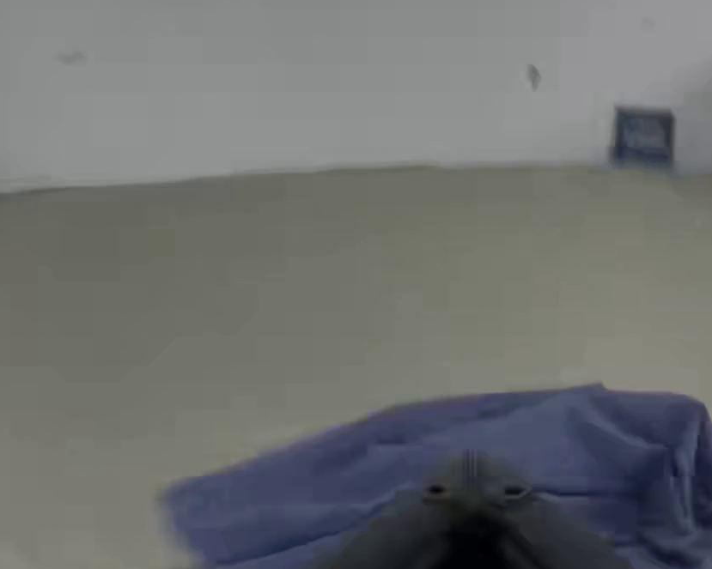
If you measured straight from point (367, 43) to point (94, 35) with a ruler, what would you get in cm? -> ~57 cm
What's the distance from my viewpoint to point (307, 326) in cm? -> ~51 cm
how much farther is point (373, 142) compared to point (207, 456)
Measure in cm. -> ~61 cm
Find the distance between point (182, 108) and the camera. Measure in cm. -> ~93 cm
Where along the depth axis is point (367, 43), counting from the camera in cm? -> ~88 cm
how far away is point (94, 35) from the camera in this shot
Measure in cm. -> ~84 cm
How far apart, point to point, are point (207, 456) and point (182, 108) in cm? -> ~78 cm
